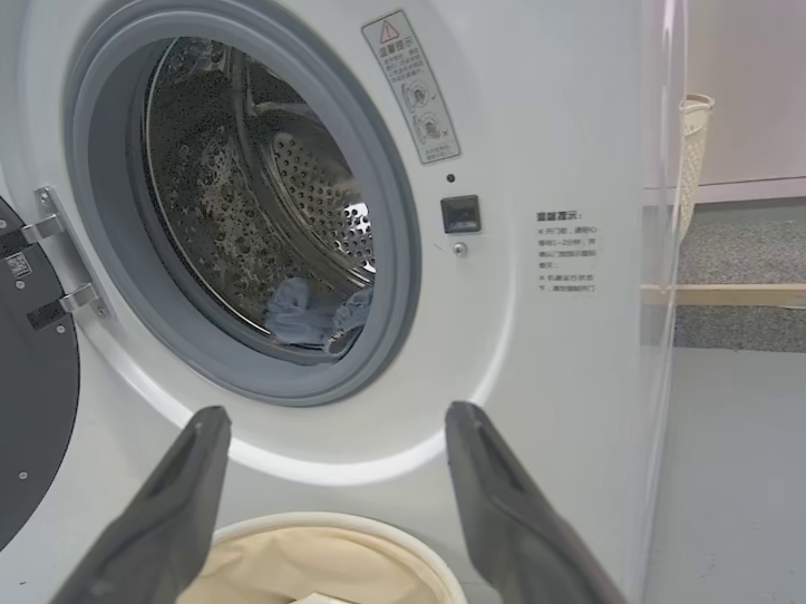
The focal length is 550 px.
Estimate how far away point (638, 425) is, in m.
0.340
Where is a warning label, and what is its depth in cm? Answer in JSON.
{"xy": [391, 39], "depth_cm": 30.1}
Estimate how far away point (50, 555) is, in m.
0.928
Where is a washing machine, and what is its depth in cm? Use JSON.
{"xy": [288, 203], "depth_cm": 71.0}
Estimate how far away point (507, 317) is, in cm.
34.3
